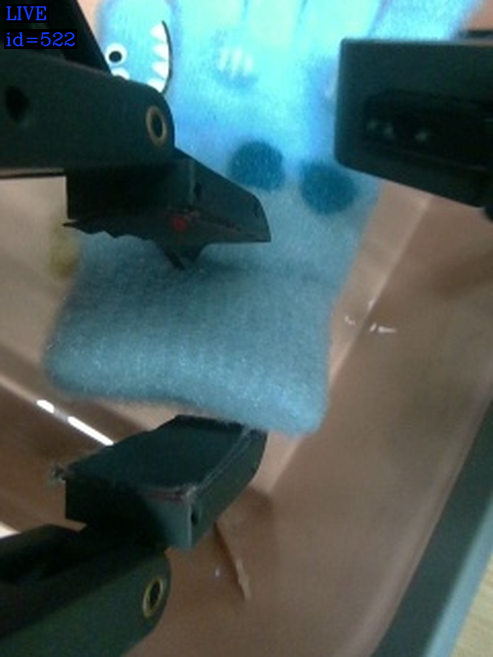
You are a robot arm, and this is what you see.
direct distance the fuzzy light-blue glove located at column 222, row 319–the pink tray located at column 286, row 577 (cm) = 7.8
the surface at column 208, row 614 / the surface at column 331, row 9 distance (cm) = 15.5
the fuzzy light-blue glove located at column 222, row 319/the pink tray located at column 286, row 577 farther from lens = pink tray
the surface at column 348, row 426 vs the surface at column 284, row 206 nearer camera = surface at column 284, row 206
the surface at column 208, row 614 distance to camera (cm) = 11.7
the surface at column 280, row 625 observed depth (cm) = 11.2
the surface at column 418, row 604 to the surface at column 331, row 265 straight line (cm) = 7.2
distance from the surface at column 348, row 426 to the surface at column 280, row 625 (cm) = 6.0
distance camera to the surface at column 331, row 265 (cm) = 10.6
